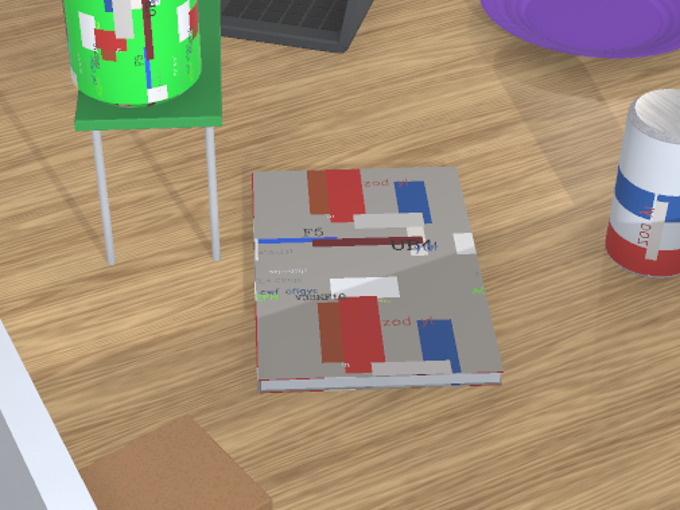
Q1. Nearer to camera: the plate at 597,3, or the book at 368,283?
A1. book

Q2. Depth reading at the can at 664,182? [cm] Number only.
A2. 91.7

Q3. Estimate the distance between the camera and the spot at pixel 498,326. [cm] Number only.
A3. 93.0

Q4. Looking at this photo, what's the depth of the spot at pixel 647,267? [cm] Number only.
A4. 96.3

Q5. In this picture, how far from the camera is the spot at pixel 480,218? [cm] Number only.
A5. 102.6

